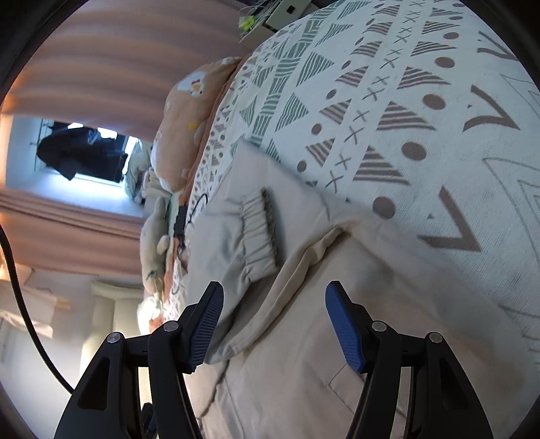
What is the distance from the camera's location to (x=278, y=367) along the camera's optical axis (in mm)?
176

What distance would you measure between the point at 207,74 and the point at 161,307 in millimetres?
1361

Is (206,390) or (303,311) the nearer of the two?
(303,311)

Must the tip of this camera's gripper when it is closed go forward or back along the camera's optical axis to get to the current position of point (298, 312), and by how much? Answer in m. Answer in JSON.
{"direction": "forward", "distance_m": 0.044}

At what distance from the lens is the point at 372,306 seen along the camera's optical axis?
11.6cm

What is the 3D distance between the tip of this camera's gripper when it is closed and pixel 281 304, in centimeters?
6.7

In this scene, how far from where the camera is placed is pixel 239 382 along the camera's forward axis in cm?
23.8

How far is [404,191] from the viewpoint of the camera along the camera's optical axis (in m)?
0.114

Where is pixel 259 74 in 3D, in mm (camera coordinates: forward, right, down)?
(356, -30, -343)

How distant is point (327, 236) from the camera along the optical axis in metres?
0.145

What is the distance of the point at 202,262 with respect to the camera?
25.5 cm

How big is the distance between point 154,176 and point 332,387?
5.331 feet

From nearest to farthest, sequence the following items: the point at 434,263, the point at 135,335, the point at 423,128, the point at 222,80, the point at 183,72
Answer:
the point at 434,263, the point at 423,128, the point at 222,80, the point at 183,72, the point at 135,335

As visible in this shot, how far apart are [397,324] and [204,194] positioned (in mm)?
563

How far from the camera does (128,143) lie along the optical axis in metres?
1.697

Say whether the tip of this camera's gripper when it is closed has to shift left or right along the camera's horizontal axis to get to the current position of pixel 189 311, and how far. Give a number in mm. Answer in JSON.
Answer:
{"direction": "left", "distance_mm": 42}

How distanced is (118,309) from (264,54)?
1.975 m

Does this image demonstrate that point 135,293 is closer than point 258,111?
No

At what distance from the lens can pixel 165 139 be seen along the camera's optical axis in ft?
2.547

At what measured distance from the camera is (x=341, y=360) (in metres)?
0.124

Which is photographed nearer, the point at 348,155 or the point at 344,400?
the point at 344,400

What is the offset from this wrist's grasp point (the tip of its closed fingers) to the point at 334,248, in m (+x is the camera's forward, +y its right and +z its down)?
(0.024, 0.045, -0.024)

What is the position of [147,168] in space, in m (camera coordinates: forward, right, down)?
(1.421, -1.025, -0.522)

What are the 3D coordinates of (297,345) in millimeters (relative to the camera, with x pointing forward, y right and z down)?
(163, 22, 99)

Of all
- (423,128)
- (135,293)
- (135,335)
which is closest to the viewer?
(423,128)

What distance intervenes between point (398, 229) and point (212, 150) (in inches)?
20.63

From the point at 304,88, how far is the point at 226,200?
7.59 inches
